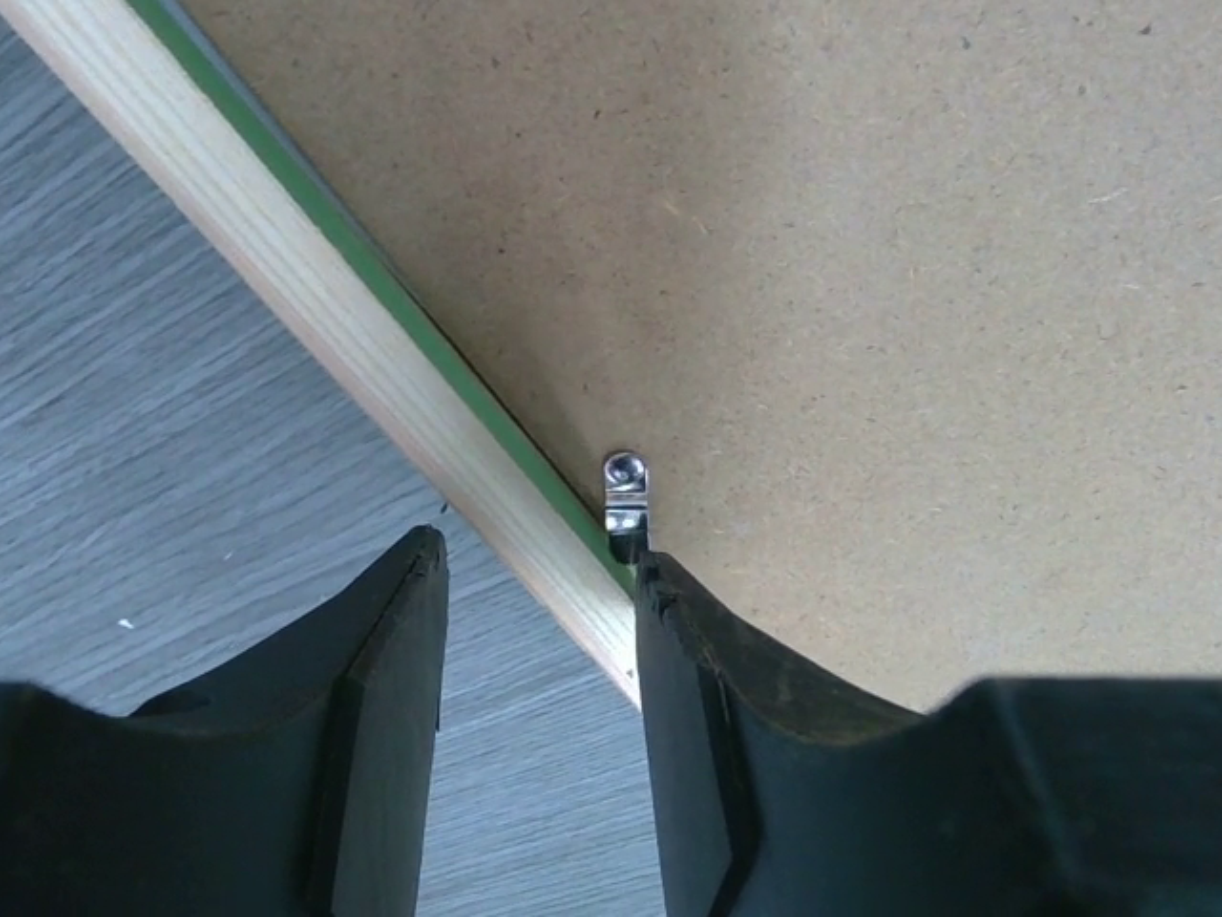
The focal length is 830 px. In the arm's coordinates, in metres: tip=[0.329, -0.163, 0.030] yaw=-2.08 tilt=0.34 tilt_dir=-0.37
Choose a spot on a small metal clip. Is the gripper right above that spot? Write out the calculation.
Small metal clip: at (621, 467)
Where the gripper would land: (540, 561)
Gap right in the picture ≈ 0.014 m
Gap up in the picture ≈ 0.017 m
Picture right, in the arm's axes = (cos(yaw), sin(yaw)) = (cos(-2.08), sin(-2.08)) = (-0.487, -0.873)
Picture up, in the arm's axes = (-sin(yaw), cos(yaw)) = (0.873, -0.487)
Move = gap right × picture right + gap up × picture up = 0.014 × (-0.487, -0.873) + 0.017 × (0.873, -0.487) = (0.008, -0.021) m
Goal = tip + move = (0.329, -0.163) + (0.008, -0.021) = (0.337, -0.184) m
Distance to move = √(0.008² + (-0.021)²) = 0.022 m
Lined up (within 0.02 m)? 0.022 ≥ 0.02, so no
